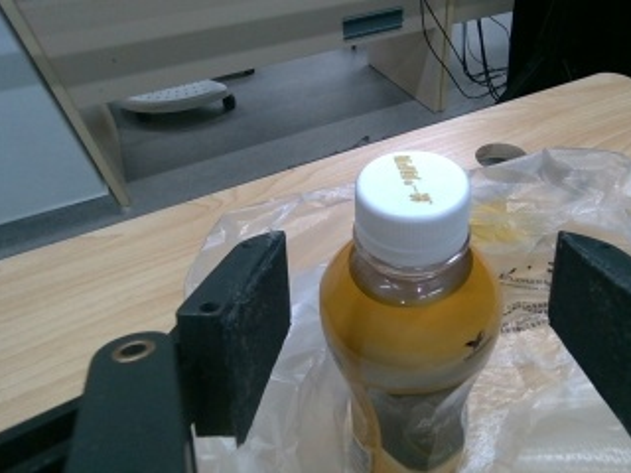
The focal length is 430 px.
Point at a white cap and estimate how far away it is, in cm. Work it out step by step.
Position in the image: (413, 186)
Opposite edges: (412, 152), (412, 267)
Size in the image = 267 - 152 = 115 px
Physical size ≈ 3.1 cm
Depth = focal length · physical size / size in the image = 430 · 3.1 / 115 = 11.6 cm
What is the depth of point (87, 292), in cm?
30.3
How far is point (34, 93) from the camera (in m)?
1.040
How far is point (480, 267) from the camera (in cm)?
12.8
